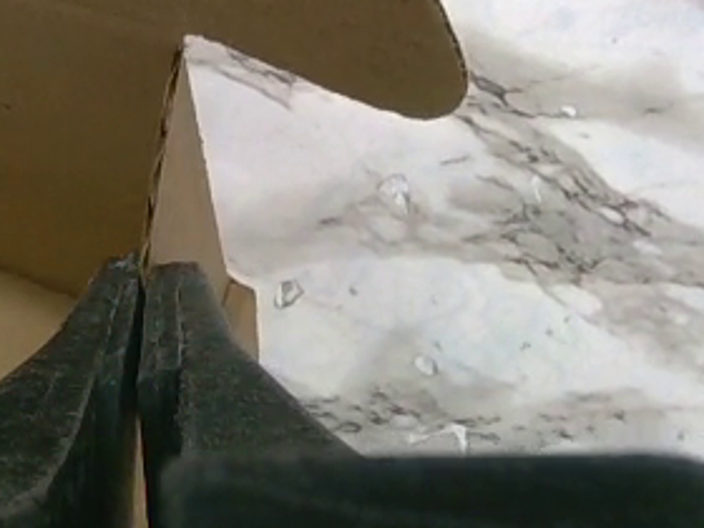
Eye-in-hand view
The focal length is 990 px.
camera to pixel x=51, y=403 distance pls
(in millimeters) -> about 89 millimeters
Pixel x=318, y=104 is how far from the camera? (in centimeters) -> about 30.5 centimeters
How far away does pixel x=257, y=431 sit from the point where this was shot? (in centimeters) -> about 8.5 centimeters
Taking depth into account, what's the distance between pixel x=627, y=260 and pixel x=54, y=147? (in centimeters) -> about 16.9 centimeters
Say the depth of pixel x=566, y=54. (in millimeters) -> about 319 millimeters
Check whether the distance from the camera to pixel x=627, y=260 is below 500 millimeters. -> yes
